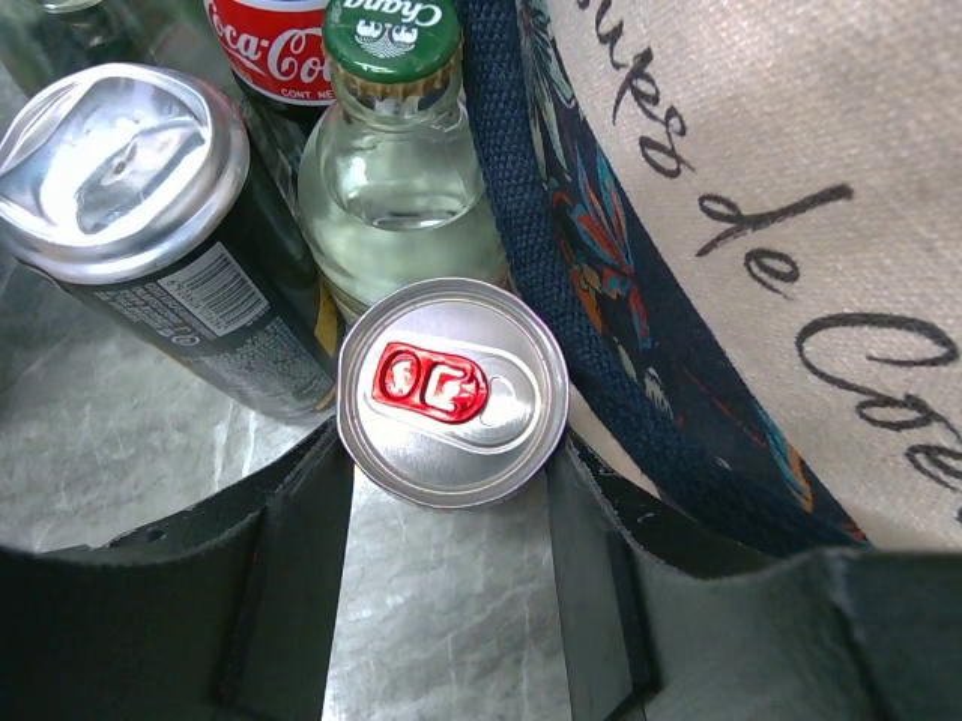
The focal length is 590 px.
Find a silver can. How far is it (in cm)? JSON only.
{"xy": [453, 383], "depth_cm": 12.8}
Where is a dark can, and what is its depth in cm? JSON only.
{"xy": [139, 199], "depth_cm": 12.0}
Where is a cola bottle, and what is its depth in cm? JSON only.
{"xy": [272, 45], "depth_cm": 15.2}
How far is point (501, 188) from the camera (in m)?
0.14
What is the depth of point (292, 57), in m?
0.15
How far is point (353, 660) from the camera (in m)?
0.24
